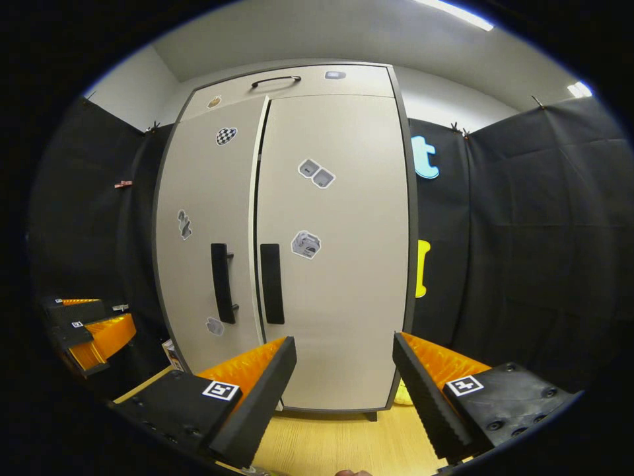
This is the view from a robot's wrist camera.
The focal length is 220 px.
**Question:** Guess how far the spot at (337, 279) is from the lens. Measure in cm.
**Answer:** 31.4cm

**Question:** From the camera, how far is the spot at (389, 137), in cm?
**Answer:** 31.8cm

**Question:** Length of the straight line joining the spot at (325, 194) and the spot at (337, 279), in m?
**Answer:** 0.148m

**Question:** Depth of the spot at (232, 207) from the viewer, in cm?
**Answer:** 29.7cm

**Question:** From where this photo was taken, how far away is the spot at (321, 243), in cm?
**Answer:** 31.6cm

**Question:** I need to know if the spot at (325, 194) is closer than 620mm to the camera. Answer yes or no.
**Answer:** Yes

